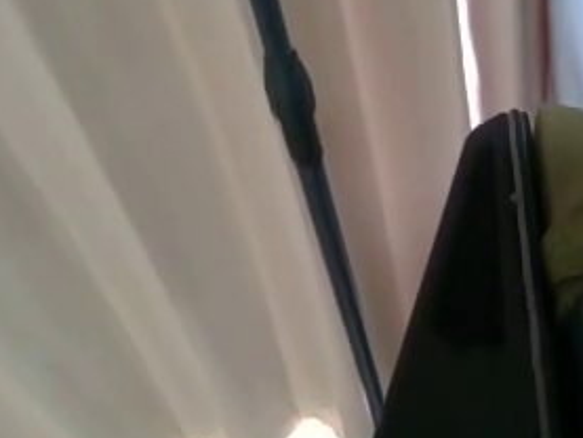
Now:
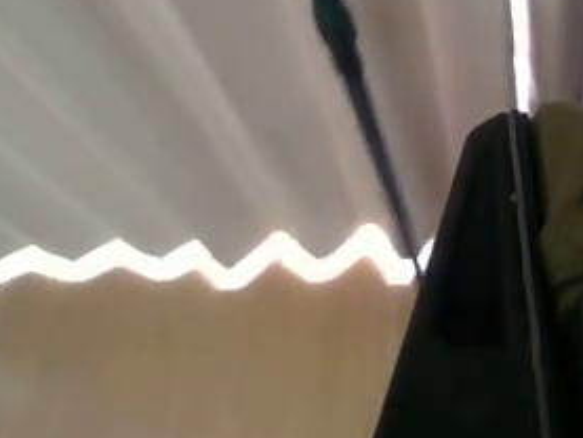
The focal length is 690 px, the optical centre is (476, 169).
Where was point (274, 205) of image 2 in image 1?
[200, 399]
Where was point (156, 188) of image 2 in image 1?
[51, 397]
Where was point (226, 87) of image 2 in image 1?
[144, 240]
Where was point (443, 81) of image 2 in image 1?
[391, 213]
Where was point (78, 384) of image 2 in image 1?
out of view
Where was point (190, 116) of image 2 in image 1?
[98, 291]
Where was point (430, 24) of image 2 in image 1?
[375, 145]
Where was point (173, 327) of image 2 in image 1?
out of view
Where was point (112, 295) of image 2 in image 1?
out of view
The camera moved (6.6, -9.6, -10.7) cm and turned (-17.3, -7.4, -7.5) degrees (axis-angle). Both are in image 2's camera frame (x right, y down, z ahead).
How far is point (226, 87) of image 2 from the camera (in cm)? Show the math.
Match in image 1: (144, 240)
Lens distortion: small
Corrected for the turn = (144, 240) rotated by (17.3, 7.4, 7.5) degrees = (249, -6)
Disparity in y = -6 - 87 = -93 px
Pixels from centre = -6 - 169 = -175 px
Depth = (focal length · move down - pixels from centre · move ahead) / disparity = (690 · (-9.6) - (-175) · (-10.7)) / (-93) = (-6624 - 1872.5) / (-93) = -8496.5 / (-93) = 91.4 cm
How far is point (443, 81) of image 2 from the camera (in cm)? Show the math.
Match in image 1: (391, 213)
Lens distortion: small
Corrected for the turn = (391, 213) rotated by (17.3, 7.4, 7.5) degrees = (489, -4)
Disparity in y = -4 - 81 = -85 px
Pixels from centre = -4 - 169 = -173 px
Depth = (focal length · move down - pixels from centre · move ahead) / disparity = (690 · (-9.6) - (-173) · (-10.7)) / (-85) = (-6624 - 1851.1) / (-85) = -8475.1 / (-85) = 99.7 cm
